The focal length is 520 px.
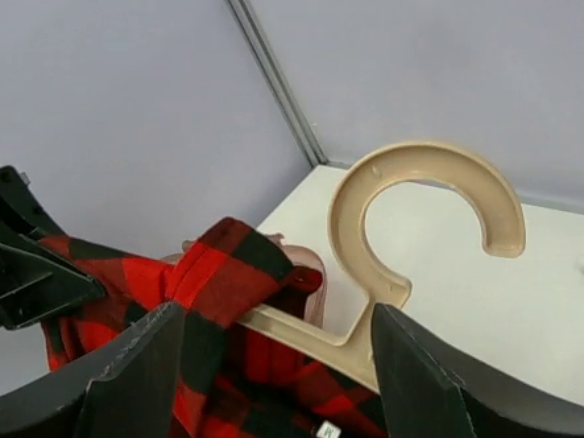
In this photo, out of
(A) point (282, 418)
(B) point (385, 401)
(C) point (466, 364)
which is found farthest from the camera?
(A) point (282, 418)

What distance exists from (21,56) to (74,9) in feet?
0.365

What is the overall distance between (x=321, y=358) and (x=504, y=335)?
1.692ft

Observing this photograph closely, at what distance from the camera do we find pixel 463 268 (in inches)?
31.04

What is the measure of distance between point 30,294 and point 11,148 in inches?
22.42

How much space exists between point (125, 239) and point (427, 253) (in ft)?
1.762

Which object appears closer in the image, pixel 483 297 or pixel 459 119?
pixel 483 297

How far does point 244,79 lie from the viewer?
1.043 metres

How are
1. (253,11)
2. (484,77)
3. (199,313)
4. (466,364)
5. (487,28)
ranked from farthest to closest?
(253,11) → (484,77) → (487,28) → (199,313) → (466,364)

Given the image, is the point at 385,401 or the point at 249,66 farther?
the point at 249,66

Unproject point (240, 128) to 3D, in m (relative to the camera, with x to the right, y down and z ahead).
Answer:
(-0.105, -0.183, 1.062)

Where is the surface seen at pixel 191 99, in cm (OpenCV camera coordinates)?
(-18.8, -22.3, 97.5)

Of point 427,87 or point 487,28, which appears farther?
point 427,87

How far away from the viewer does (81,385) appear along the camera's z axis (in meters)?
0.086

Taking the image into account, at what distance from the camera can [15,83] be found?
0.774 m

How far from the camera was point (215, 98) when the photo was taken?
100.8 centimetres

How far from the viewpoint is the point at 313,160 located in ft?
3.913

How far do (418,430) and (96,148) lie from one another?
86.7 cm

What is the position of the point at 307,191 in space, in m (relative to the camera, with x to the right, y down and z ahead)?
(0.034, -0.057, 1.121)

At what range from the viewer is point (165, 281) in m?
0.266

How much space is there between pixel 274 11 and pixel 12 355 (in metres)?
0.758

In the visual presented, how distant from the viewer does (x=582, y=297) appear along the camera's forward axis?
26.32 inches

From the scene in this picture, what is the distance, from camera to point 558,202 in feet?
2.632
